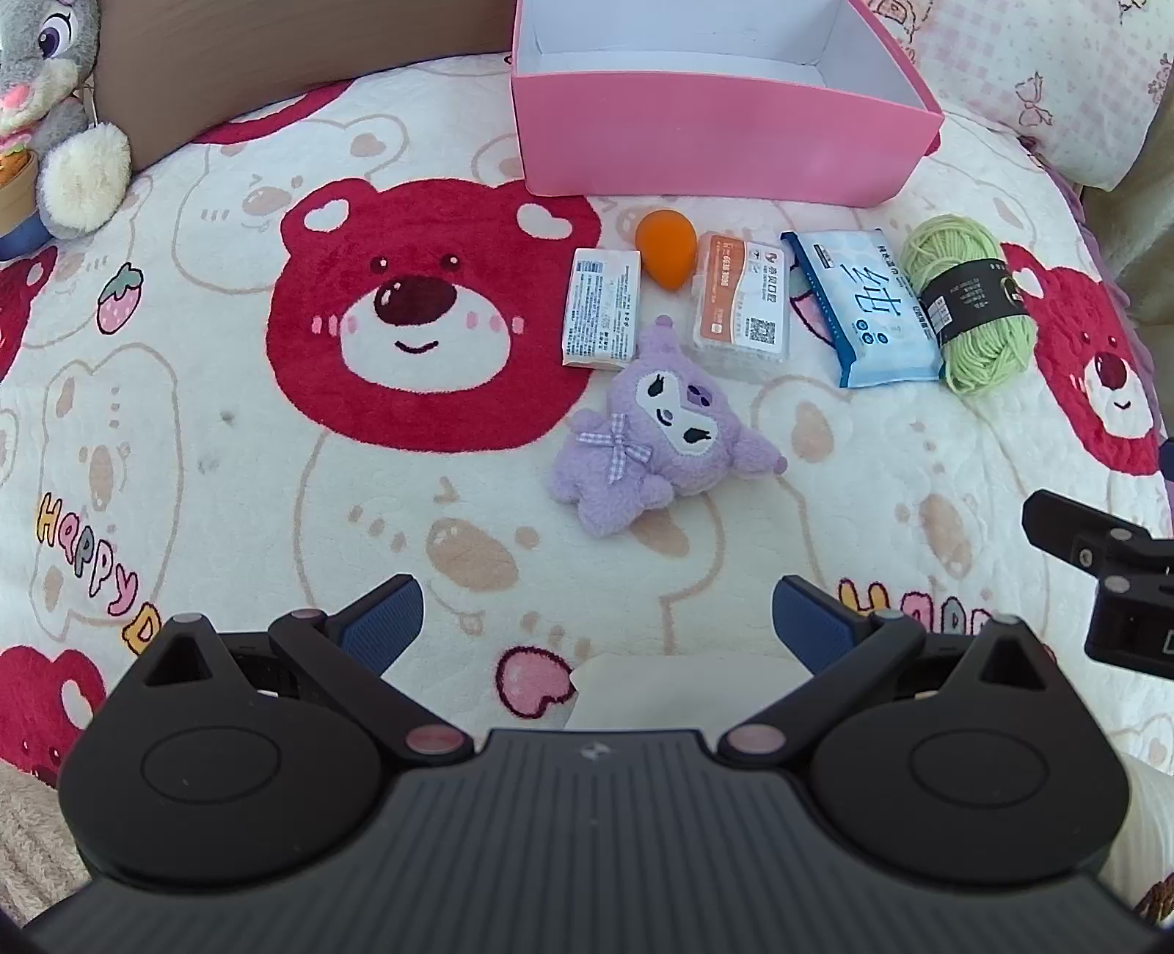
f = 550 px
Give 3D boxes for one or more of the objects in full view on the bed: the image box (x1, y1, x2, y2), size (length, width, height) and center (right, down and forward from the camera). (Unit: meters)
purple plush toy: [548, 316, 787, 537], [0.102, 0.100, 0.033], [0.028, -0.018, 0.279] m
blue wet wipes pack: [781, 230, 942, 388], [0.115, 0.079, 0.022], [0.183, -0.111, 0.315] m
orange egg-shaped object: [634, 209, 698, 291], [0.043, 0.037, 0.028], [0.048, -0.139, 0.320] m

